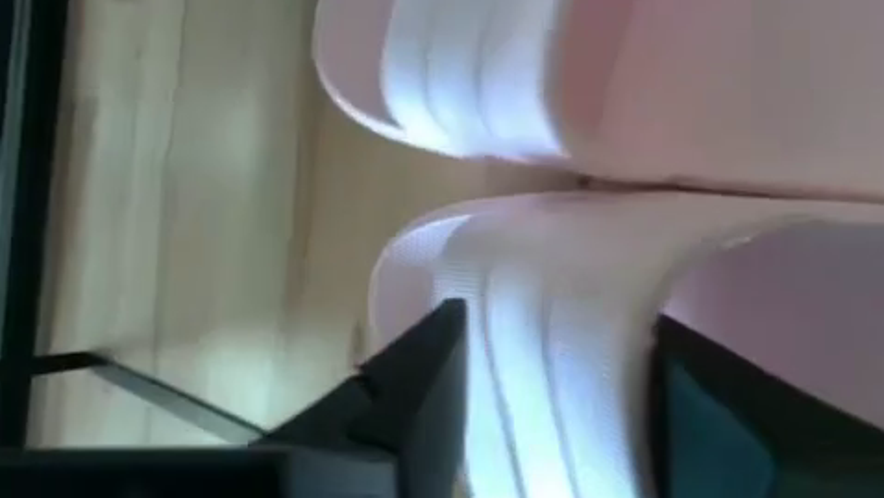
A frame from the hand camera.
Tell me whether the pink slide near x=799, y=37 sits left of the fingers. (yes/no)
no
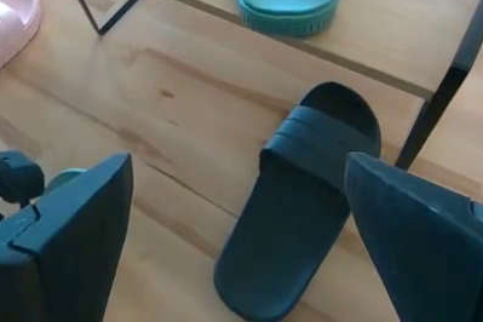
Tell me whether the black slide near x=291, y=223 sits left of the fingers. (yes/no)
no
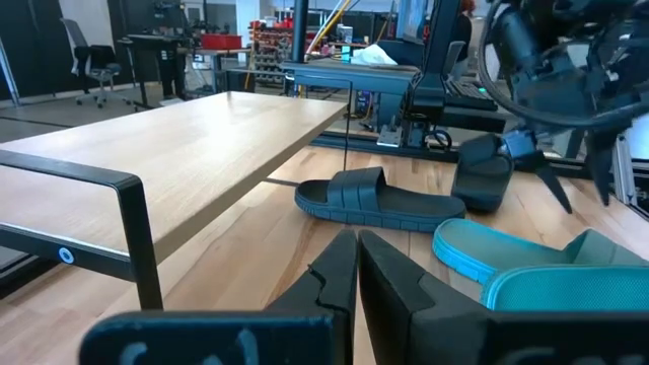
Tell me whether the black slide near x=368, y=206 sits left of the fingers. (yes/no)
no
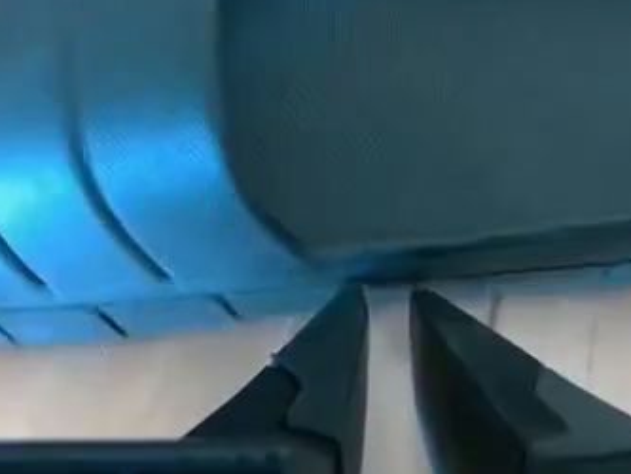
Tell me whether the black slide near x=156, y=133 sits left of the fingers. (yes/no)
yes
